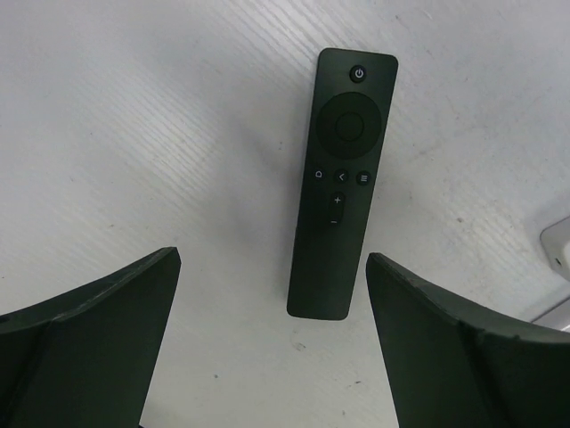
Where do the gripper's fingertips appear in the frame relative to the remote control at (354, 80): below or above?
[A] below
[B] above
A
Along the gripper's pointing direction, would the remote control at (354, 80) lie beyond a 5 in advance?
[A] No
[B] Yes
A
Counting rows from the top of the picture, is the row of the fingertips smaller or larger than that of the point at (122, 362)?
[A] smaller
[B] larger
A
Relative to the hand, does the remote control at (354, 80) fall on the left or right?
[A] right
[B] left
A
